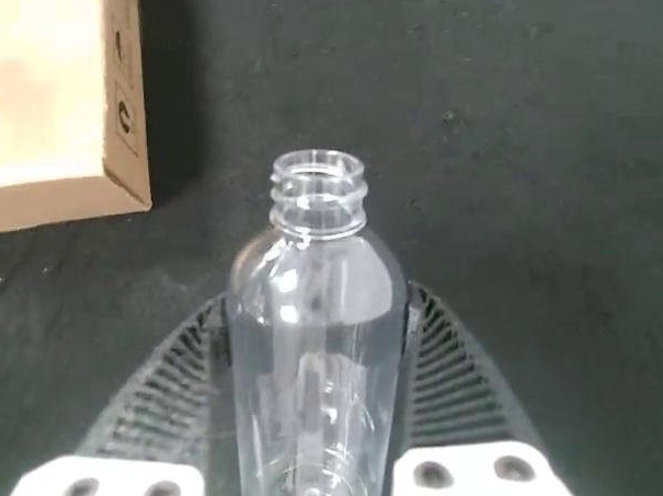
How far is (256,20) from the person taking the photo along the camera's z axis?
0.808 ft

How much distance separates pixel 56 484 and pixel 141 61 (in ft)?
0.70

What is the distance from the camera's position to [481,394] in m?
0.09

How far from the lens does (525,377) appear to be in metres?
0.21

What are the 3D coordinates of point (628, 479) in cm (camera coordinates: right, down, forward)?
(11.7, 9.1, 19.7)

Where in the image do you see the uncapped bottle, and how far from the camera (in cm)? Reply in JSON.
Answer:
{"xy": [316, 337], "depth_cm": 11.2}

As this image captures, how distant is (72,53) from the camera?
7.29 inches

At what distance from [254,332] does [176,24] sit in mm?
194

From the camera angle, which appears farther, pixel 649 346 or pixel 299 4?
pixel 299 4

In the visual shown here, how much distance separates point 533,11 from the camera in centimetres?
24.7

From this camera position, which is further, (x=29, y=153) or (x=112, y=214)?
(x=112, y=214)

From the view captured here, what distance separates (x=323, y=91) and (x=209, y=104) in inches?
2.14

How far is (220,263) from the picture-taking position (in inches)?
8.57

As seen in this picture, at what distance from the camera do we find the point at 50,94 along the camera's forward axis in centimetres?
18.1

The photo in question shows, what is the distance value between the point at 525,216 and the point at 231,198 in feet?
0.43

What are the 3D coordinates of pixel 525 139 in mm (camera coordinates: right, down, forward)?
(90, -50, 231)

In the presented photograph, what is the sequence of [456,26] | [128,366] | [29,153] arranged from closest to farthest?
[29,153] < [128,366] < [456,26]

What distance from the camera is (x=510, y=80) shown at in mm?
238
